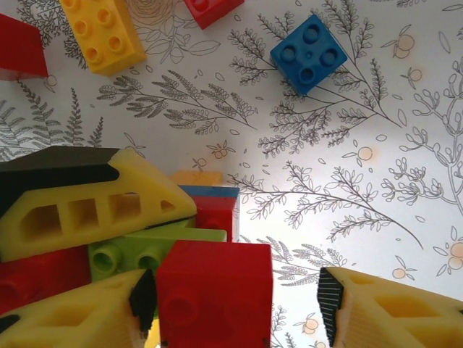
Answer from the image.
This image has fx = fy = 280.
Operator: If this photo were printed on thin paper and held up to a light, would the blue brick at <309, 54> look to the right or left of the red lego brick at <214, 286> when seen from the front?
Robot: right
Operator: If the picture were mirrored horizontally, on which side of the small green brick at <140, 249> would the red lego brick at <214, 286> show up, left or right?
Robot: left
Operator: If a tool must reach the small green brick at <140, 249> from the side facing the blue brick at <309, 54>, is that right or left, from the camera's view?
Robot: right
Operator: If the blue brick at <309, 54> and the small green brick at <140, 249> were slid sideways until both sat on one line of sight from the camera, which would block the view of the other, the small green brick at <140, 249> or the blue brick at <309, 54>?
Robot: the small green brick
